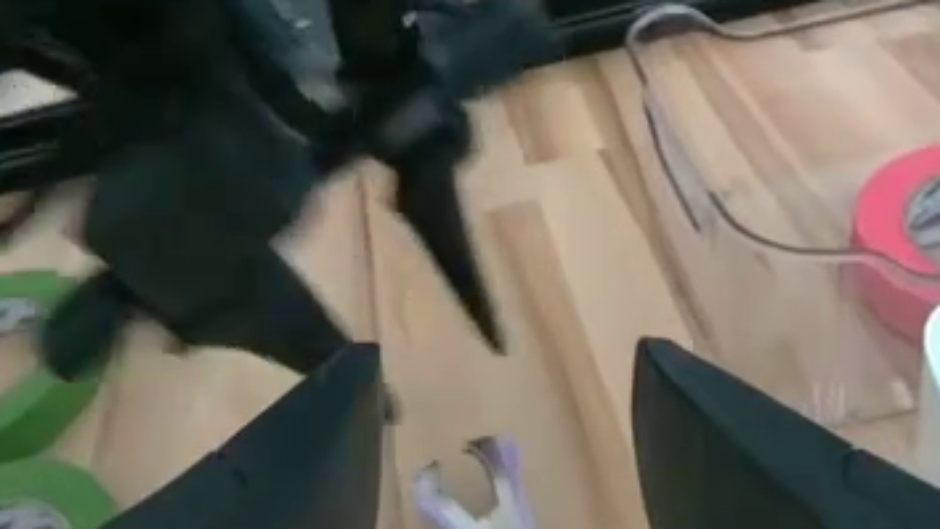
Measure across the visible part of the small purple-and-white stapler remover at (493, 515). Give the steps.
Physical size: about 3.4 cm
Edges: (439, 528), (529, 507)
Size in the image = sqrt((529 - 439)^2 + (528 - 507)^2) = 92 px
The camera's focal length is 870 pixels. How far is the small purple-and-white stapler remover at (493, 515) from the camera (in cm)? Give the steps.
Distance = focal length * physical size / size in the image = 870 * 3.4 / 92 = 32.2 cm
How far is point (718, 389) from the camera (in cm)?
8.9
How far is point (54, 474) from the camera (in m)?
0.355
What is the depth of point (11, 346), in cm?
45.7
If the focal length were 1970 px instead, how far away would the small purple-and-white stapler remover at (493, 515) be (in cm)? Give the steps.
Distance = focal length * physical size / size in the image = 1970 * 3.4 / 92 = 72.8 cm
